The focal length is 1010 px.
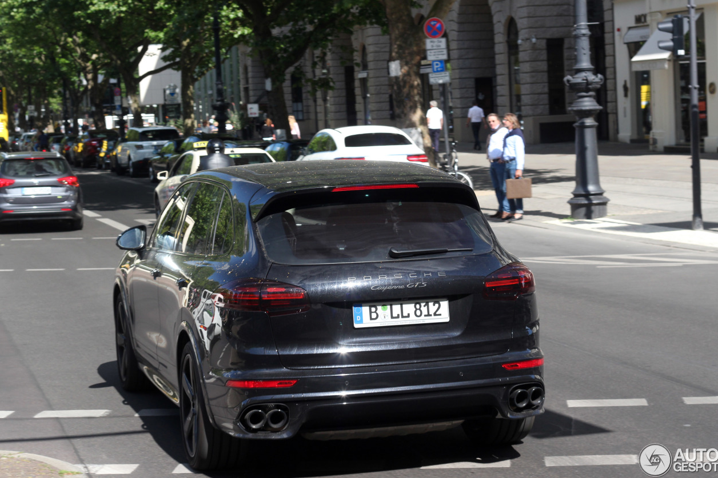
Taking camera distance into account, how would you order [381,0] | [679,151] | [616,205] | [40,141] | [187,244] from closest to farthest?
[187,244] → [616,205] → [381,0] → [679,151] → [40,141]

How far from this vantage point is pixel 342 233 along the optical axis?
4871mm

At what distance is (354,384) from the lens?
181 inches

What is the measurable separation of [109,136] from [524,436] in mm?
43353

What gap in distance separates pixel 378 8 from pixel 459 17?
11839 mm

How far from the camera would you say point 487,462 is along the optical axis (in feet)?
17.2

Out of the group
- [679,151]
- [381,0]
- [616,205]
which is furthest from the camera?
[679,151]

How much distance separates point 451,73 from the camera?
43120mm

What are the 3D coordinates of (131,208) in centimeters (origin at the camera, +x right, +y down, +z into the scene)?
(-544, -73, 2413)

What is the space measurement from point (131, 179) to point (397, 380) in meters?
33.1

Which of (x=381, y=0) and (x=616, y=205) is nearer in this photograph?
(x=616, y=205)

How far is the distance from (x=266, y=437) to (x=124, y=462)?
1.21 m

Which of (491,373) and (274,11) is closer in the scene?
(491,373)

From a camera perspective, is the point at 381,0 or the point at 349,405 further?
the point at 381,0

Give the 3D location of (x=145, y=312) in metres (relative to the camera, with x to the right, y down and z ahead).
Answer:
(-1.33, 0.46, 6.26)

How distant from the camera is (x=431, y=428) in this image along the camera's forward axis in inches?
193

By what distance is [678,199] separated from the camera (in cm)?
1885

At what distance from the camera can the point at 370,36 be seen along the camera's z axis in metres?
49.3

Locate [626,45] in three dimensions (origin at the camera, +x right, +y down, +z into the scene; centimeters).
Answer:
(889, -644, 3350)

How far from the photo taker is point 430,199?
5.09 meters

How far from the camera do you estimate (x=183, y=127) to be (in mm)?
49414

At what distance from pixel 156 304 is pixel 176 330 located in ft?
1.96

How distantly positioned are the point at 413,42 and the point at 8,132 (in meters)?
34.7
